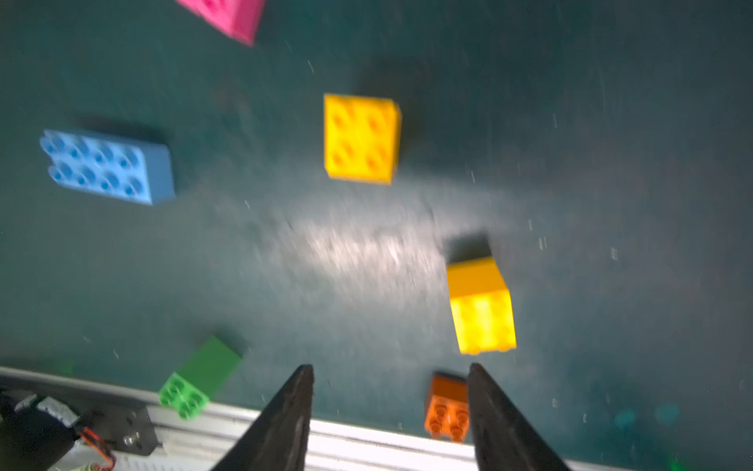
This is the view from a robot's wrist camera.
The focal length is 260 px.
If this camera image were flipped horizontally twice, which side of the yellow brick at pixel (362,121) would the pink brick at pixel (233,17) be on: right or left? left
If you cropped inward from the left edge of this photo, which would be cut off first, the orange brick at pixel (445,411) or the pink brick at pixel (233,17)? the pink brick
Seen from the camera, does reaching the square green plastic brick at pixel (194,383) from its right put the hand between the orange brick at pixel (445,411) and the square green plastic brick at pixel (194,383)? yes
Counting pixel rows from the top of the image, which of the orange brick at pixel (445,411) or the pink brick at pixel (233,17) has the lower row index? the pink brick
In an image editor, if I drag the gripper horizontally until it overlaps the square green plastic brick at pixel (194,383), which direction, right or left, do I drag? left
